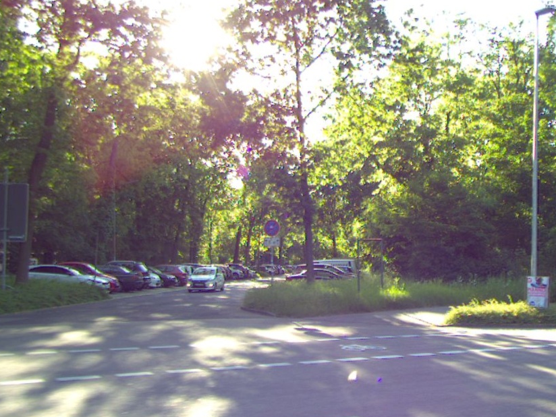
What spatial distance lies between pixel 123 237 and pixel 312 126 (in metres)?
36.8

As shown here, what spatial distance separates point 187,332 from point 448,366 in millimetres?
6282

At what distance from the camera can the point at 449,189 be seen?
34.2 m

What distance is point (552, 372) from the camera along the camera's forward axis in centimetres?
852

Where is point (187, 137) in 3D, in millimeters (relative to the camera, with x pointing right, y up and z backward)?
(-3578, 2696, -27089)

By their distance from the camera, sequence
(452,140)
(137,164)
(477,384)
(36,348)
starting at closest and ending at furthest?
(477,384), (36,348), (452,140), (137,164)

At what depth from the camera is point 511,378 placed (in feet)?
25.8

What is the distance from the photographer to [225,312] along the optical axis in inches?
778

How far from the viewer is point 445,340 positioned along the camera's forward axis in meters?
12.3

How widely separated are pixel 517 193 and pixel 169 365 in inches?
1338

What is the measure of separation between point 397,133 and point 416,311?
955 inches

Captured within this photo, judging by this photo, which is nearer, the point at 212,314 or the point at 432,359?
the point at 432,359

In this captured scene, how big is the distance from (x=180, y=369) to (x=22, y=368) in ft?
6.77

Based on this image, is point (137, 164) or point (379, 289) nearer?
point (379, 289)

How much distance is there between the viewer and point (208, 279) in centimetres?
3967

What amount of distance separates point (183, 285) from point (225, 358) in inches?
1246

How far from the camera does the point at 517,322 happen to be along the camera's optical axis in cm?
1682

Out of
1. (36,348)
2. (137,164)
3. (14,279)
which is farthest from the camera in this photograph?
(137,164)

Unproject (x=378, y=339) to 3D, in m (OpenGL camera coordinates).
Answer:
(1.96, -2.42, -12.62)

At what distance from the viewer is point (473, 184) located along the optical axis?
41.0 m

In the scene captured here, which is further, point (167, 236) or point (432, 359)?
point (167, 236)

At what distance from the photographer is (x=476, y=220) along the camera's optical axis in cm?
3362

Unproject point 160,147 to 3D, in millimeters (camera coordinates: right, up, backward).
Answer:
(-11849, 5905, -68925)
